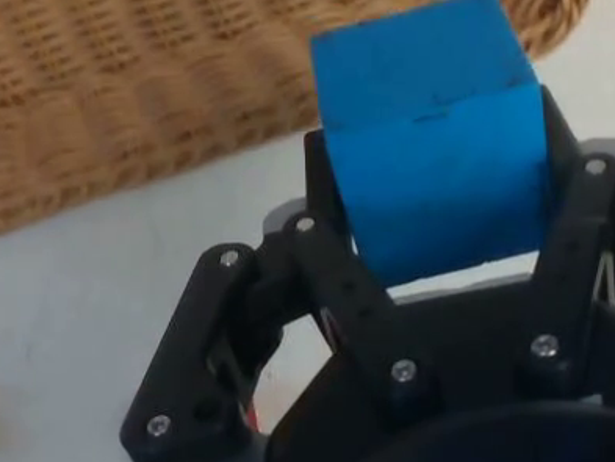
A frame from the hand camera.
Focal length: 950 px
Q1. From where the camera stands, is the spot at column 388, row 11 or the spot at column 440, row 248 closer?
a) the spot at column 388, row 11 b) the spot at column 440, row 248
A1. b

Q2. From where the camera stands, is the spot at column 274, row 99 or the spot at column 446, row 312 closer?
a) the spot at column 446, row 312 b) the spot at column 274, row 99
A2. a

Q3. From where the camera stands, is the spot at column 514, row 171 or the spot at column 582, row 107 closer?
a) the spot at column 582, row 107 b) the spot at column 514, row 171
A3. b

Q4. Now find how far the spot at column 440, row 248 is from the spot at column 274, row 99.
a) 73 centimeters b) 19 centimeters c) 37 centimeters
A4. b

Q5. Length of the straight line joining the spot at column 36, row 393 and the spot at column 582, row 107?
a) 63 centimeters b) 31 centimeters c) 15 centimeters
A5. b

